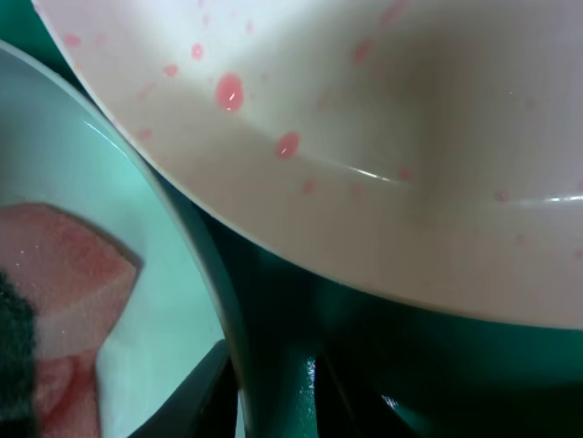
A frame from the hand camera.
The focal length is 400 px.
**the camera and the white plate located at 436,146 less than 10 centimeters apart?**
yes

